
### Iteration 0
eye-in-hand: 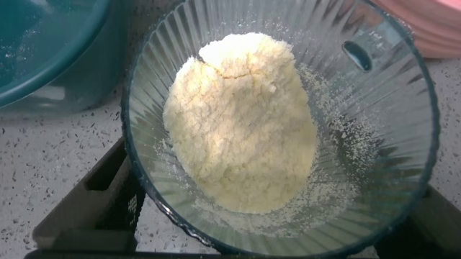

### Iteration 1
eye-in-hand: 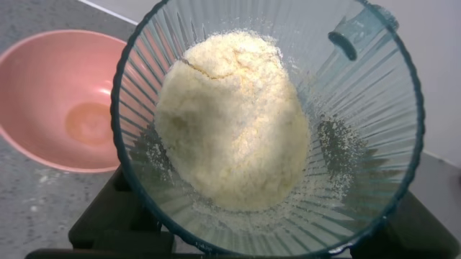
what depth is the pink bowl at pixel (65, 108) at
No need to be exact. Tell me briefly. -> Somewhere near 25 cm.
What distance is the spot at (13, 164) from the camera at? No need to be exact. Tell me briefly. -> 22 cm or so.
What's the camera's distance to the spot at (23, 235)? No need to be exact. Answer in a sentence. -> It's about 21 cm away.
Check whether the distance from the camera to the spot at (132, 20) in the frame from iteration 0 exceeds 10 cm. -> yes
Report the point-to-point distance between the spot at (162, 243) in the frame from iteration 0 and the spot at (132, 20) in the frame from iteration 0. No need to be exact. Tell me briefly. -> About 17 cm apart.
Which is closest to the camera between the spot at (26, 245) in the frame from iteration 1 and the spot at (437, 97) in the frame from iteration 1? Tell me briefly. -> The spot at (26, 245) in the frame from iteration 1.
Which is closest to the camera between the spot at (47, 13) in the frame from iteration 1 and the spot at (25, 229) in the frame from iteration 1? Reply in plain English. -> The spot at (25, 229) in the frame from iteration 1, by the look of it.
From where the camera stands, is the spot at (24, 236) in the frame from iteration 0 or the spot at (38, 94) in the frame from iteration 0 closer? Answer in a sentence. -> The spot at (38, 94) in the frame from iteration 0 is nearer.
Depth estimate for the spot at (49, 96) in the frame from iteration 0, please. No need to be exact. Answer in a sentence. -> That's 11 cm.
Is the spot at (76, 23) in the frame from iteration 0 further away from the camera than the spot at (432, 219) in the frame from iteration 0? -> yes
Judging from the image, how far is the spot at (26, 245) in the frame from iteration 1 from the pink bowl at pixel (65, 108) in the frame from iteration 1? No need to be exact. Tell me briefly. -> 13 cm
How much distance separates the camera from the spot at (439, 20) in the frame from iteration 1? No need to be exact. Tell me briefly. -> Maybe 34 cm.
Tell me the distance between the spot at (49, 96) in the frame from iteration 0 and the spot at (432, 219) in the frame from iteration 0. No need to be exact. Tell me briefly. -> Approximately 15 cm.
